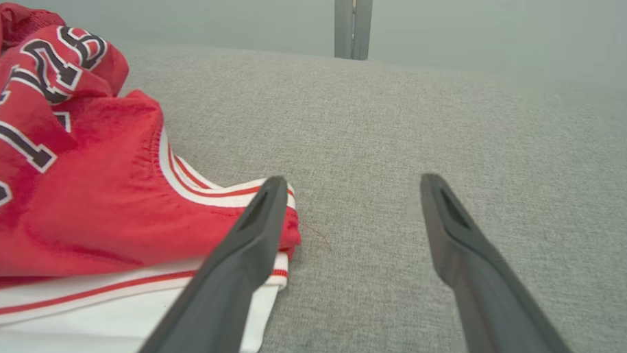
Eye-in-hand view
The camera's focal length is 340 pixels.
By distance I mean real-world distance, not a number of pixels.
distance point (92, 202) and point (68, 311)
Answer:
5.3 centimeters
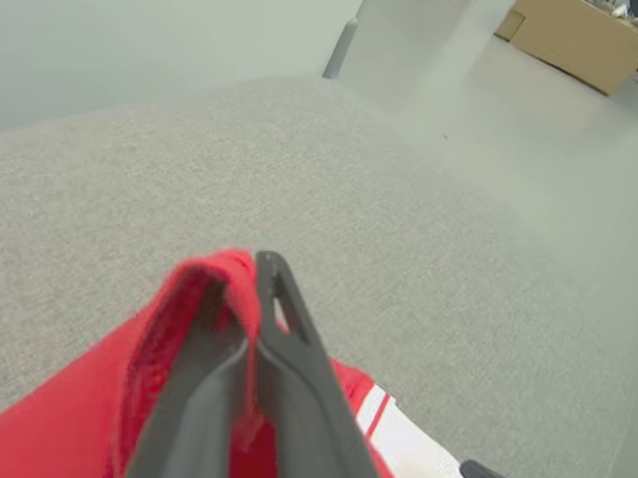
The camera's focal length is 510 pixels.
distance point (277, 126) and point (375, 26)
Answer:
176.5 centimeters
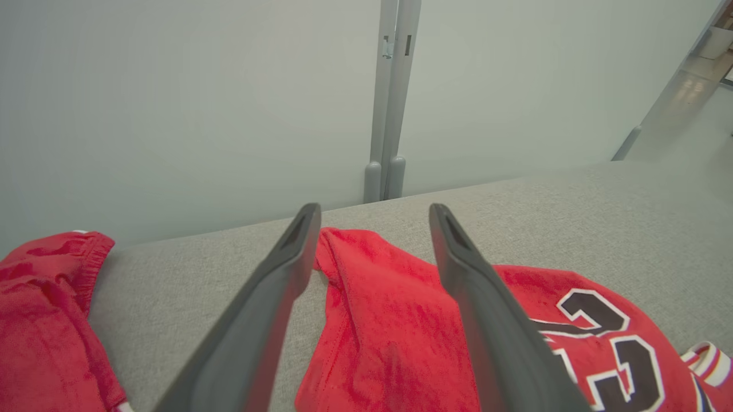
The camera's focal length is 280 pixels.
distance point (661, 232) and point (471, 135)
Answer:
42.7 centimeters
